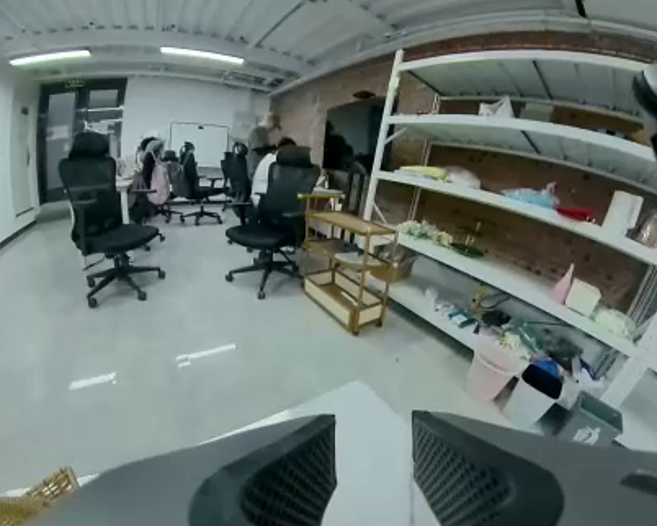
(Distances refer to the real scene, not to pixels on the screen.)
* **point-to-point distance the spot at pixel x=427, y=303–the spot at pixel x=342, y=276:** 0.72 m
* **the spot at pixel x=456, y=394 depth value:** 1.10 m
* **the spot at pixel x=450, y=138 distance from lens:** 1.72 m
